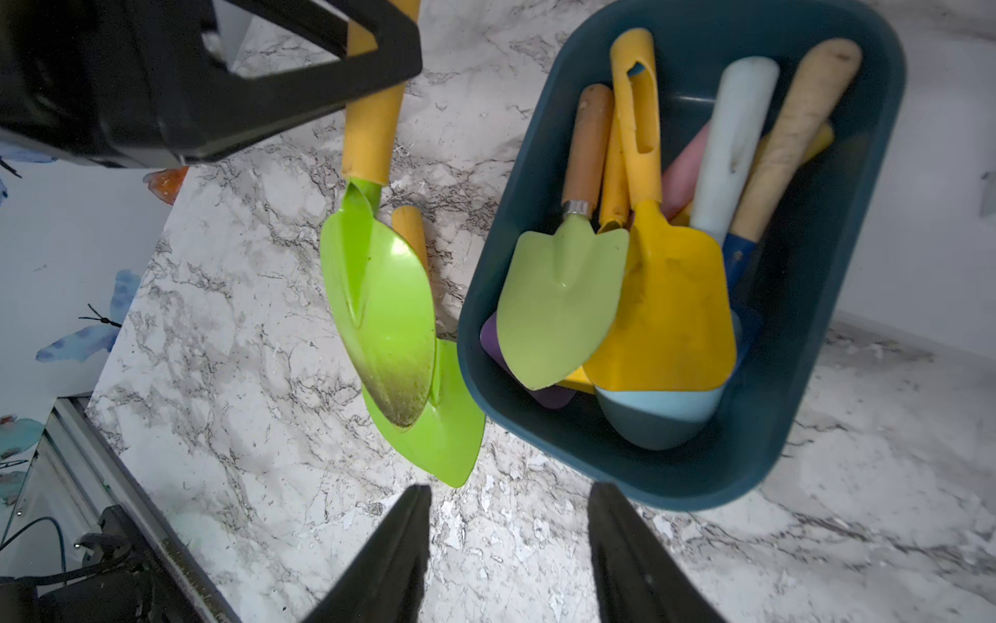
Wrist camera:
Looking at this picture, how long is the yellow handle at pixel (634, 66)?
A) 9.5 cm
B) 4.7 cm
A
